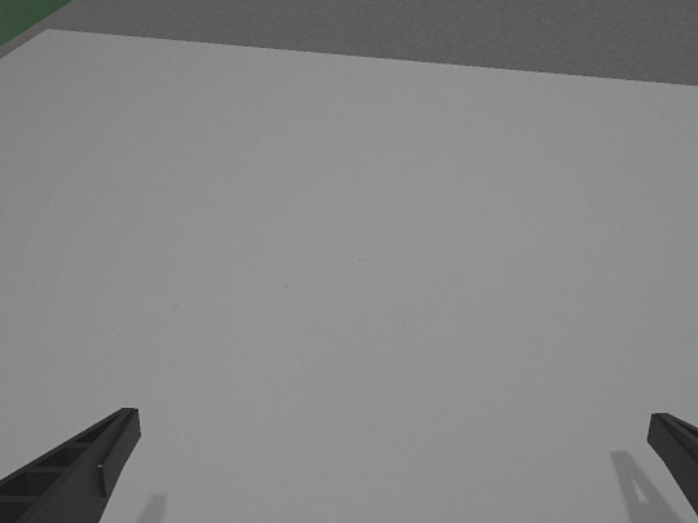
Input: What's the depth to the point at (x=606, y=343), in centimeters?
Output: 16.1 cm
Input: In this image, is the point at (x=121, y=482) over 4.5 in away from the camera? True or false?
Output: true
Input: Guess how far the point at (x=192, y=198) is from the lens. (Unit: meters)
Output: 0.273 m
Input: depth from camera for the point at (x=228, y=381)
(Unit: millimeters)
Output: 191 mm
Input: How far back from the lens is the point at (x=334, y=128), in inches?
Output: 10.9 in
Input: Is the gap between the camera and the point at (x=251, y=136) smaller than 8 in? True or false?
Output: false
